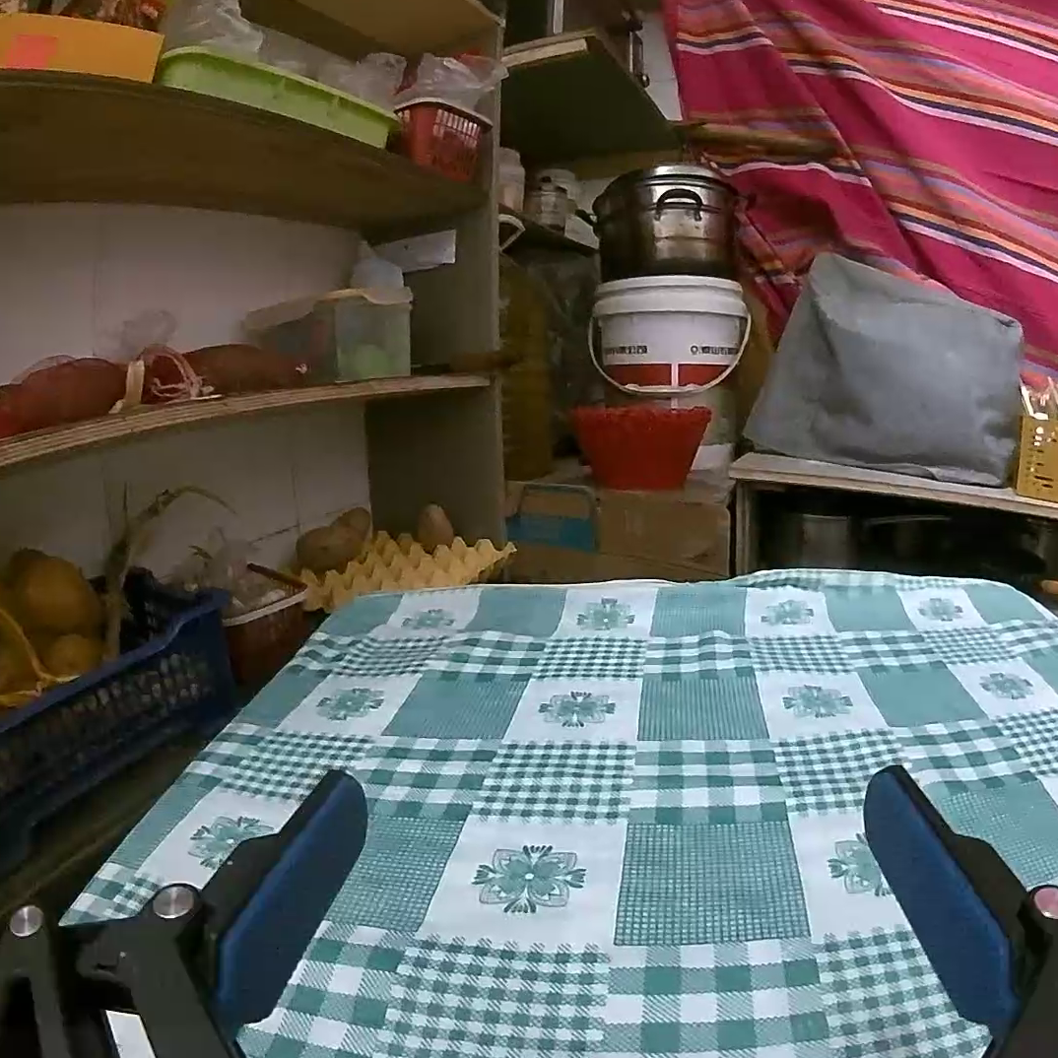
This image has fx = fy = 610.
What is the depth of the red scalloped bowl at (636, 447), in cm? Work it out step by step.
True size ≈ 18.4 cm
Opposite edges: (580, 447), (697, 447)
Apparent size = 697 - 580 = 117 px
Depth = focal length * true size / apparent size = 610 * 18.4 / 117 = 95.9 cm
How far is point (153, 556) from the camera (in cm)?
58.7
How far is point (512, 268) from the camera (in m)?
0.927
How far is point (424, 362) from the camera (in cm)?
85.6
